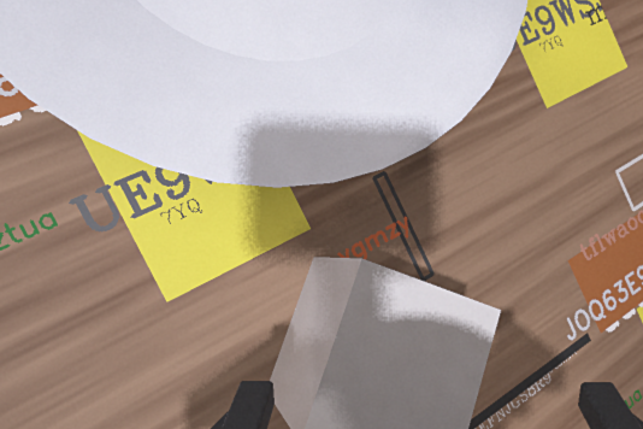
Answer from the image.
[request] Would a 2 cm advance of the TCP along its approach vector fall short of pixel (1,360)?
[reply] yes
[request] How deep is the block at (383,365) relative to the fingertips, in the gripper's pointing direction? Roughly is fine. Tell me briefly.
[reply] The block at (383,365): 2 cm.
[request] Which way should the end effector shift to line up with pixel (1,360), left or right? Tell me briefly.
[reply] Confirmed: left.
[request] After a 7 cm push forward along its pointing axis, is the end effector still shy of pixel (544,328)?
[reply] yes
